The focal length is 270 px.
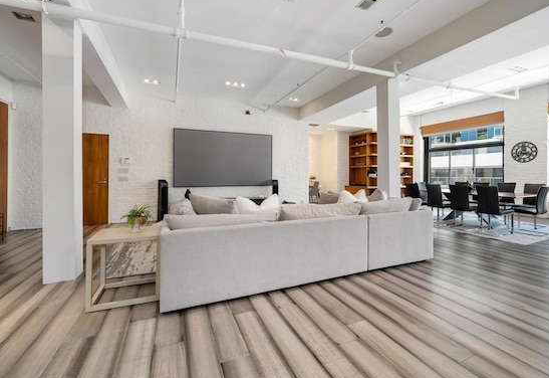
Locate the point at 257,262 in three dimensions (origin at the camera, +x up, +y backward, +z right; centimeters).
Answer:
(-66, -243, -15)

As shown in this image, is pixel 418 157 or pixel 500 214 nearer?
pixel 500 214

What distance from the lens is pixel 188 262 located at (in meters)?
2.19

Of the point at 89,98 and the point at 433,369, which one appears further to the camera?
the point at 89,98

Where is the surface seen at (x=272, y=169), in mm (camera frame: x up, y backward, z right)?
(573, -7763, -34)

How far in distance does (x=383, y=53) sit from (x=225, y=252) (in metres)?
4.30

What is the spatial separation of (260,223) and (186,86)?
5.03m

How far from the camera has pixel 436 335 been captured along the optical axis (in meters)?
1.79

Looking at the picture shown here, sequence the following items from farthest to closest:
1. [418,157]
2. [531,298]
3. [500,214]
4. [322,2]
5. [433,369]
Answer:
[418,157]
[500,214]
[322,2]
[531,298]
[433,369]

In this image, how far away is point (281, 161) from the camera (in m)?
7.88

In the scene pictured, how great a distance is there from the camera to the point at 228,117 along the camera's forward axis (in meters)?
7.34

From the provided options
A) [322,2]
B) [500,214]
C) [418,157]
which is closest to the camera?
[322,2]

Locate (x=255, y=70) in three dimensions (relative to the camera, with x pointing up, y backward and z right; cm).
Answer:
(234, -527, -36)

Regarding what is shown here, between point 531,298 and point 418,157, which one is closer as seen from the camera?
point 531,298

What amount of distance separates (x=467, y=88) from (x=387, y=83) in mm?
1797

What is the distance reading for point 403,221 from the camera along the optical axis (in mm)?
3137

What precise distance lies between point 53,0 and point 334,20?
3123 millimetres

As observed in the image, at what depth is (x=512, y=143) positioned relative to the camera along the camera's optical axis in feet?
22.2

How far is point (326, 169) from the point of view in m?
10.5

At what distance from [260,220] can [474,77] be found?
614 cm

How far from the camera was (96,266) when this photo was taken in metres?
3.30

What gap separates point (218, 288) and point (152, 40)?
3913 millimetres

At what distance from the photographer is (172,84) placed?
6075 millimetres
